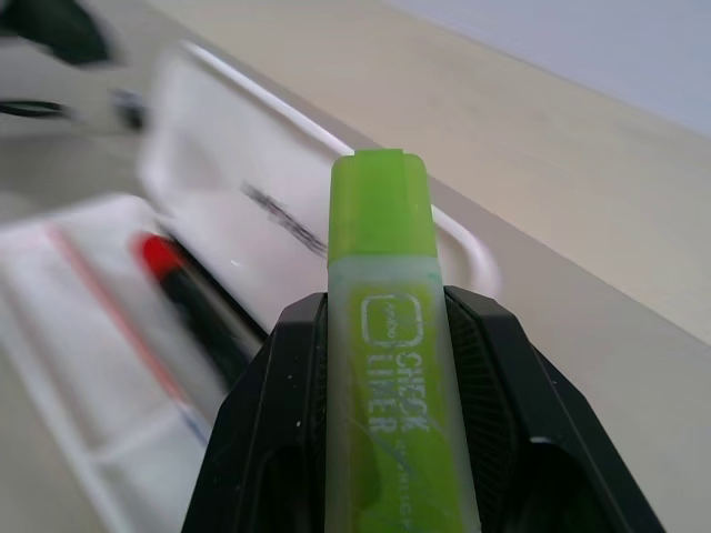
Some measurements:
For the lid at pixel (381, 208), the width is 2.3 cm.
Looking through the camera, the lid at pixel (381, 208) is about 10.1 cm away.
